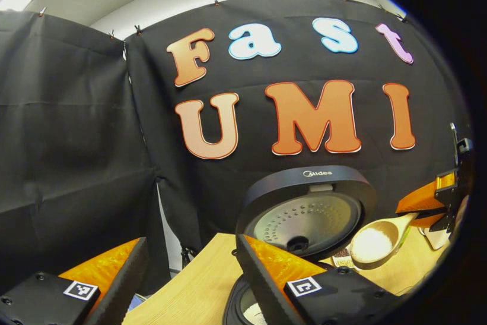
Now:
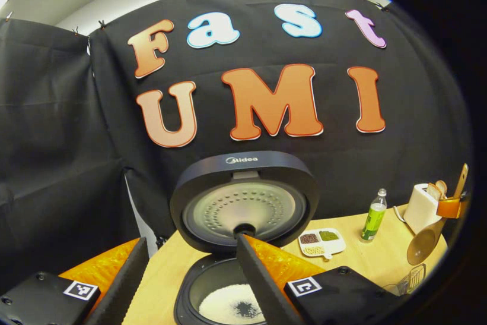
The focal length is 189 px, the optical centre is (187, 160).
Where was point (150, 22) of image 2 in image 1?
[189, 30]
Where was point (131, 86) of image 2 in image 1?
[169, 94]
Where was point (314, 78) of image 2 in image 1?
[353, 94]
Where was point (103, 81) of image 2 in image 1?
[139, 87]
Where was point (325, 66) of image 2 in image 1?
[363, 83]
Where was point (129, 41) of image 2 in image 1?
[168, 48]
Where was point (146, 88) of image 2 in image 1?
[185, 97]
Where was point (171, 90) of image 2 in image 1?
[212, 101]
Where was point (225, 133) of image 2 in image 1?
[266, 147]
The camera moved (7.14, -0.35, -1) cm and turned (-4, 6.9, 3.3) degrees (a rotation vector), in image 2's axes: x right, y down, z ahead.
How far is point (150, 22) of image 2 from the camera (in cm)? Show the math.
Same point in image 1: (189, 30)
Lens distortion: too large to triangulate
Depth ≈ 74.6 cm
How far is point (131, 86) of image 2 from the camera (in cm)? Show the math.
Same point in image 1: (169, 94)
Lens distortion: too large to triangulate
Depth ≈ 88.9 cm
